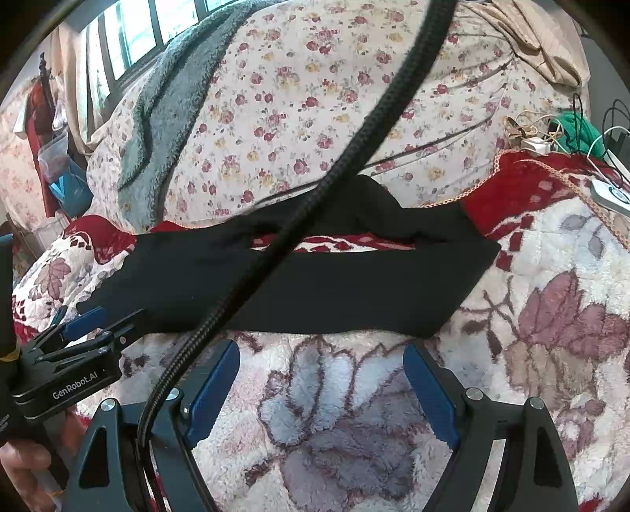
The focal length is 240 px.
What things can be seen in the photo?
There is a black garment on a floral blanket, a flower-patterned cover with a fuzzy cloth draped over it, a window, some cables and a power strip, a hand, and black and blue gripper parts.

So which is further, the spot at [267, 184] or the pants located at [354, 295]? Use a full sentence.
Of the two, the spot at [267, 184] and the pants located at [354, 295], the farther is the spot at [267, 184].

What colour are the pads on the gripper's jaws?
The pads on the gripper's jaws are blue.

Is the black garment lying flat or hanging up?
The black garment is lying flat on the blanket.

